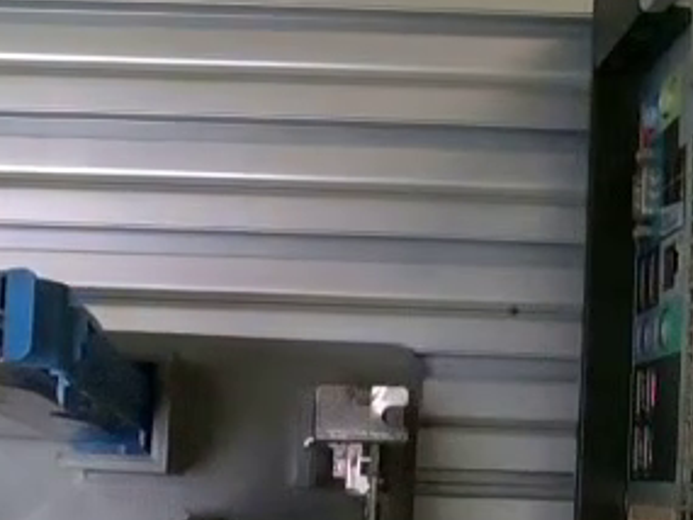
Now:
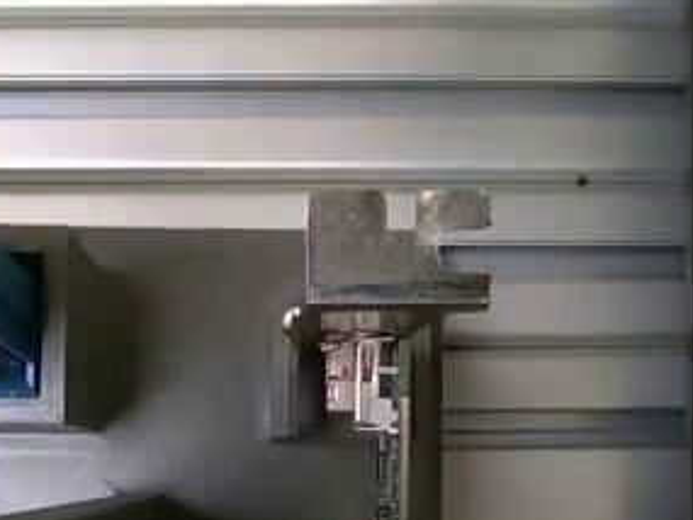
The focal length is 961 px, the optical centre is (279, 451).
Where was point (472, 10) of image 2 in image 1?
[443, 191]
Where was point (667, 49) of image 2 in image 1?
[574, 220]
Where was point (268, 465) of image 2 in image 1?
[290, 501]
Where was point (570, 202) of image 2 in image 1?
[505, 325]
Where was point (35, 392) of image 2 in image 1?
[146, 450]
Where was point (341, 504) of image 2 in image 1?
out of view
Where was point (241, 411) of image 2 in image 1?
[273, 464]
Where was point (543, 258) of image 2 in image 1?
[485, 364]
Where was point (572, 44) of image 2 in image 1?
[511, 216]
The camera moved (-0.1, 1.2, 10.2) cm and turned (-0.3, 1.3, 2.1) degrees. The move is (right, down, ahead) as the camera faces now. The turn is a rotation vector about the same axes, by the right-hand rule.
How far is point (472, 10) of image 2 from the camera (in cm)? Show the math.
Same point in image 1: (443, 191)
Lens distortion: small
Corrected for the turn = (443, 191) rotated by (0.3, -1.3, -2.1) degrees = (411, 181)
Parallax in y = 181 - 10 = 171 px
Pixels from centre = 181 - 451 = -270 px
Depth = (focal length × move down - pixels from centre × move ahead) / parallax = (961 × 1.2 - (-270) × 10.2) / 171 = (1153.2 - (-2754)) / 171 = 3907.2 / 171 = 22.8 cm
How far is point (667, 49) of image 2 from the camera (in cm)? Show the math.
Same point in image 1: (574, 220)
Lens distortion: small
Corrected for the turn = (574, 220) rotated by (0.3, -1.3, -2.1) degrees = (542, 206)
Parallax in y = 206 - 49 = 157 px
Pixels from centre = 206 - 451 = -245 px
Depth = (focal length × move down - pixels from centre × move ahead) / parallax = (961 × 1.2 - (-245) × 10.2) / 157 = (1153.2 - (-2499)) / 157 = 3652.2 / 157 = 23.3 cm
